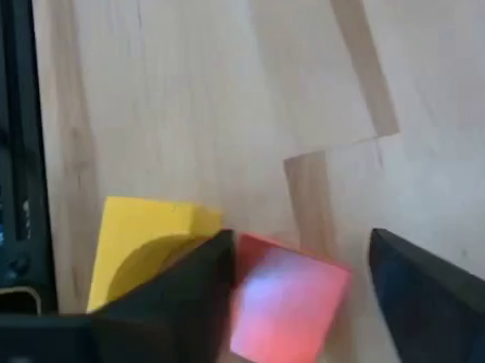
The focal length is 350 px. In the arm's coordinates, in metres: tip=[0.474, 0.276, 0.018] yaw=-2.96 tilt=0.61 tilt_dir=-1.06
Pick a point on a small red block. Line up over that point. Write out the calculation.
Small red block: pixel (286, 302)
Spot straight below the gripper: (309, 248)
Error right in the picture ≈ -0.003 m
Error up in the picture ≈ -0.016 m
Picture right, in the arm's axes = (cos(yaw), sin(yaw)) = (cos(-2.96), sin(-2.96)) = (-0.984, -0.181)
Picture up, in the arm's axes = (-sin(yaw), cos(yaw)) = (0.181, -0.984)
Move = error right × picture right + error up × picture up = -0.003 × (-0.984, -0.181) + (-0.016) × (0.181, -0.984) = (0.000, 0.016) m
New position = tip + move = (0.474, 0.276) + (0.000, 0.016) = (0.474, 0.292) m
Distance to move = √(0.000² + 0.016²) = 0.016 m
Lined up to begin with (within 0.02 m)? 0.016 < 0.02, so yes
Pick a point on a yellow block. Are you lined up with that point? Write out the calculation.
Yellow block: pixel (152, 248)
Spot straight below the gripper: (309, 248)
Error right in the picture ≈ -0.044 m
Error up in the picture ≈ -0.001 m
Picture right, in the arm's axes = (cos(yaw), sin(yaw)) = (cos(-2.96), sin(-2.96)) = (-0.984, -0.181)
Picture up, in the arm's axes = (-sin(yaw), cos(yaw)) = (0.181, -0.984)
Move = error right × picture right + error up × picture up = -0.044 × (-0.984, -0.181) + (-0.001) × (0.181, -0.984) = (0.043, 0.009) m
New position = tip + move = (0.474, 0.276) + (0.043, 0.009) = (0.517, 0.285) m
Distance to move = √(0.043² + 0.009²) = 0.044 m
Lined up (within 0.02 m)? 0.044 ≥ 0.02, so no
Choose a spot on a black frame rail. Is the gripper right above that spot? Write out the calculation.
Black frame rail: pixel (14, 151)
Spot straight below the gripper: (309, 248)
Error right in the picture ≈ -0.125 m
Error up in the picture ≈ 0.041 m
Picture right, in the arm's axes = (cos(yaw), sin(yaw)) = (cos(-2.96), sin(-2.96)) = (-0.984, -0.181)
Picture up, in the arm's axes = (-sin(yaw), cos(yaw)) = (0.181, -0.984)
Move = error right × picture right + error up × picture up = -0.125 × (-0.984, -0.181) + 0.041 × (0.181, -0.984) = (0.130, -0.018) m
New position = tip + move = (0.474, 0.276) + (0.130, -0.018) = (0.604, 0.258) m
Distance to move = √(0.130² + (-0.018)²) = 0.131 m
Lined up (within 0.02 m)? 0.131 ≥ 0.02, so no
